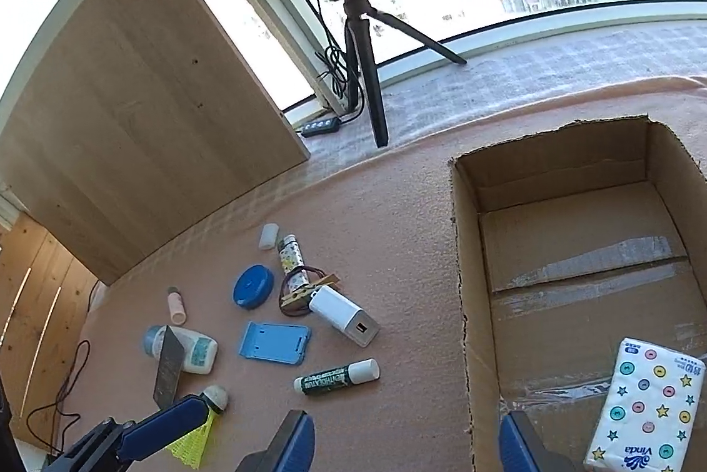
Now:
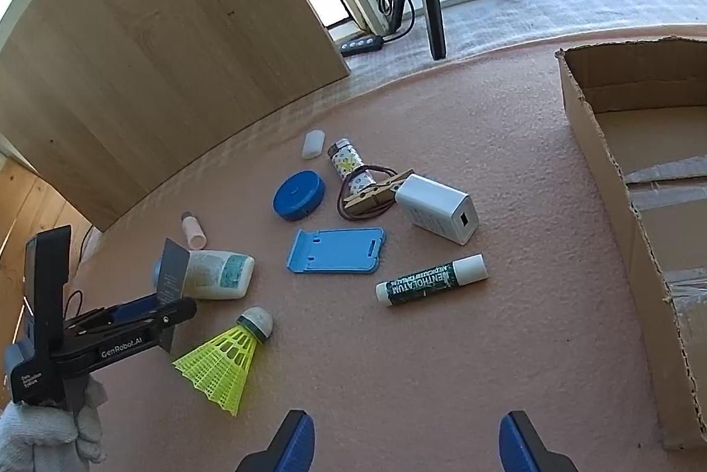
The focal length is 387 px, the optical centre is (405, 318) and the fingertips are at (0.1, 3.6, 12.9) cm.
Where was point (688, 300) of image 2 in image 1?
[546, 407]
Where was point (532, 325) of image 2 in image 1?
[406, 422]
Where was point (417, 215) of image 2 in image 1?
[328, 321]
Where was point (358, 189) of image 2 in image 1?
[293, 288]
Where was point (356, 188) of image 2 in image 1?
[292, 287]
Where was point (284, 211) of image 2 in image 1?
[240, 301]
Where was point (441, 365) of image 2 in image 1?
[336, 448]
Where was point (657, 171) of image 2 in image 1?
[545, 272]
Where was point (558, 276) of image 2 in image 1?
[434, 380]
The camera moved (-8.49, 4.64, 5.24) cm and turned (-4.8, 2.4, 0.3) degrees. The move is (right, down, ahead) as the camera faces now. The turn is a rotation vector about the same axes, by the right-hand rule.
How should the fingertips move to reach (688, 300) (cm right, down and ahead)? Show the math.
Same point in image 1: (546, 407)
Lens distortion: too large to triangulate
Depth by eye ≈ 18.0 cm
Right of the camera ≈ 16.4 cm
Down from the camera ≈ -1.0 cm
From the fingertips = (right, down, depth) - fingertips = (16.4, -1.0, 18.0) - (0.1, 3.6, 12.9) = (16.3, -4.6, 5.1) cm
Between the fingers? no
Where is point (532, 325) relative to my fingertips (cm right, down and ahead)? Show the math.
Same point in image 1: (406, 422)
Lens distortion: small
With the camera's turn undone = (406, 422) rotated by (4.8, -2.4, -0.3) degrees = (390, 388)
Shift in x = 390 - 532 = -142 px
Pixels from centre = 390 - 405 = -15 px
Depth = (focal length · move right - pixels from centre · move ahead) / shift = (387 · (-8.49) - (-15) · 5.24) / (-142) = (-3285.63 - (-78.6)) / (-142) = -3207.03 / (-142) = 22.6 cm
Right of the camera ≈ 7.7 cm
Down from the camera ≈ 0.5 cm
From the fingertips = (right, down, depth) - fingertips = (7.7, 0.5, 22.6) - (0.1, 3.6, 12.9) = (7.6, -3.1, 9.7) cm
Between the fingers? no
